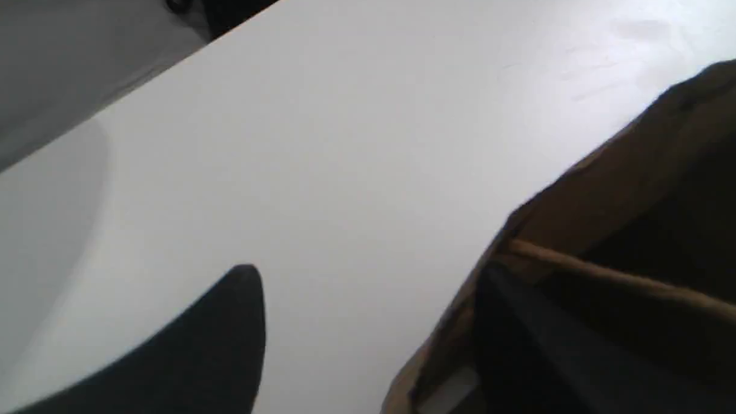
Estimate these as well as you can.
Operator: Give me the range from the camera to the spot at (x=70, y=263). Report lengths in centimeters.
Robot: 38.4 cm
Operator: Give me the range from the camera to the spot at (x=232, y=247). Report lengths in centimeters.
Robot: 39.4 cm
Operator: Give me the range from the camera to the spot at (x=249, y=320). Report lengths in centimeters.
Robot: 10.8 cm
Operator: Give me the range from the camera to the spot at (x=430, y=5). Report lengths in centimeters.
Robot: 48.8 cm
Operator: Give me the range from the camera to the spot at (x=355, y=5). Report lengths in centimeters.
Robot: 48.3 cm
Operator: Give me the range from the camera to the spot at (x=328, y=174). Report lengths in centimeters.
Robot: 42.0 cm
